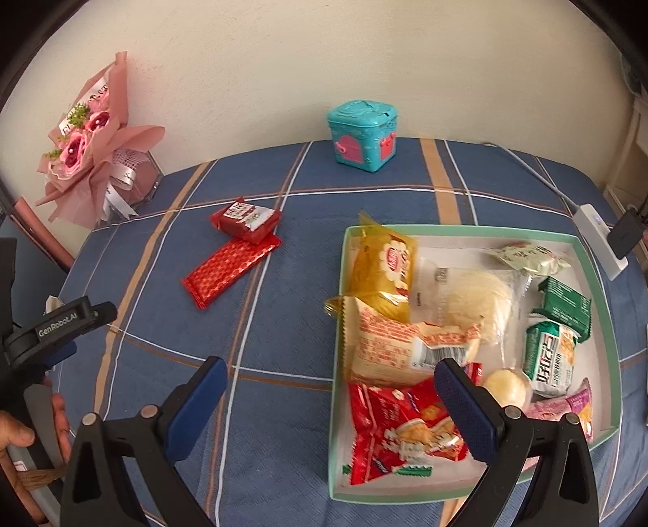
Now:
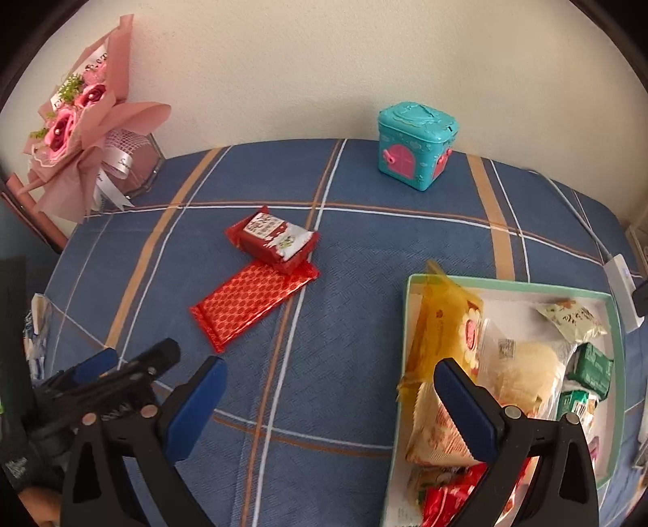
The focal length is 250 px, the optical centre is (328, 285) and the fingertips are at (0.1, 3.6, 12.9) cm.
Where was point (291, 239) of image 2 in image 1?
[256, 216]
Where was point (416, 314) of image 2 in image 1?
[354, 260]
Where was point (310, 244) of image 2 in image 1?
[273, 219]
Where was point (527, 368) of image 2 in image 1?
[464, 290]
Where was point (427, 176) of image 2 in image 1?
[374, 158]
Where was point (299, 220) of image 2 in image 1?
[268, 206]
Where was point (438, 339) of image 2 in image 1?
[366, 268]
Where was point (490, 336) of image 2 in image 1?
[427, 270]
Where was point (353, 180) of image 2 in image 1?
[313, 171]
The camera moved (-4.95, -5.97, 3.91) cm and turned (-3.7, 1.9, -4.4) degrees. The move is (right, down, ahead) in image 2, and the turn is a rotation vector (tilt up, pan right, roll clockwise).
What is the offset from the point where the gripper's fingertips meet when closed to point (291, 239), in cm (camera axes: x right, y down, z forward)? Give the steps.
In image 1: (256, 216)
Lens distortion: too large to triangulate
Depth by eye: about 21.5 cm
Right of the camera = (x - centre x) * depth / focal length = (291 - 328) * 21.5 / 250 = -3.2 cm
Down from the camera = (y - centre y) * depth / focal length = (239 - 285) * 21.5 / 250 = -4.0 cm
From the fingertips = (right, down, depth) - fingertips = (-3.2, -4.0, 21.5) - (0.1, 3.6, 12.9) = (-3.3, -7.6, 8.6) cm
Would the fingertips close on that exact spot? no
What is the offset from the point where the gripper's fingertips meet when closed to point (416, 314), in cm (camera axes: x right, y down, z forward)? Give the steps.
In image 1: (354, 260)
Lens distortion: small
Corrected for the turn = (354, 260) rotated by (3.7, -1.9, 4.4) degrees = (348, 245)
Disparity in y = 245 - 314 = -69 px
Pixels from centre = 245 - 285 = -40 px
Depth = (focal length * move down - pixels from centre * move ahead) / disparity = (250 * (-5.97) - (-40) * 3.91) / (-69) = (-1492.5 - (-156.4)) / (-69) = -1336.1 / (-69) = 19.4 cm
Right of the camera: about 7.2 cm
Down from the camera: about 2.4 cm
From the fingertips = (right, down, depth) - fingertips = (7.2, 2.4, 19.4) - (0.1, 3.6, 12.9) = (7.1, -1.2, 6.5) cm
Would the fingertips close on that exact spot? no
